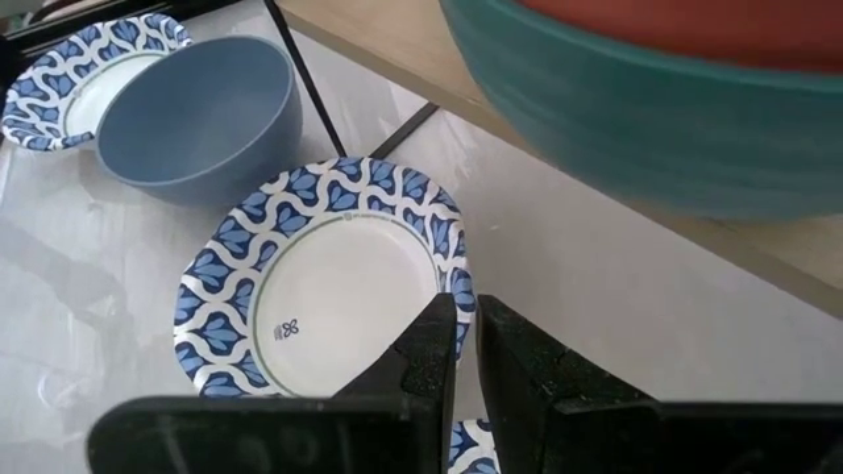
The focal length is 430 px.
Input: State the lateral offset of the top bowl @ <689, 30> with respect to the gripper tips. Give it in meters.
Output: Right by 0.029 meters.
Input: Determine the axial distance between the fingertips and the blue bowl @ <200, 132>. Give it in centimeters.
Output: 28.9 centimeters.
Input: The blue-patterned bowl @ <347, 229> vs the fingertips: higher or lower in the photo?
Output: Higher.
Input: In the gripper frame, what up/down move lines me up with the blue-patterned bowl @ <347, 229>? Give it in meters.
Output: Down by 0.047 meters.
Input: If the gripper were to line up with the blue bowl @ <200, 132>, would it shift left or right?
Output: Left.
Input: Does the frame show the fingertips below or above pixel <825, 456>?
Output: Above.
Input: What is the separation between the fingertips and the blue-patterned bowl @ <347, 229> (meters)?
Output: 0.215 meters.
